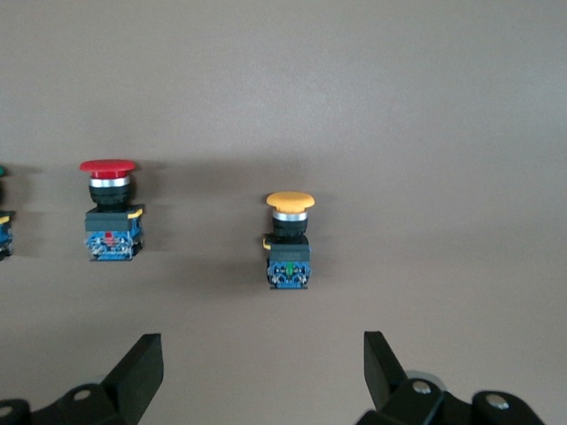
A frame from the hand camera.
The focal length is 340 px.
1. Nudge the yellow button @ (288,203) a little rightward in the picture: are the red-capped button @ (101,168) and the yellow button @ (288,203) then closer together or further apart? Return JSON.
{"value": "further apart"}
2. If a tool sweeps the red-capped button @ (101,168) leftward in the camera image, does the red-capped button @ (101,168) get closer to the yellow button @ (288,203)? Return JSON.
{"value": "no"}
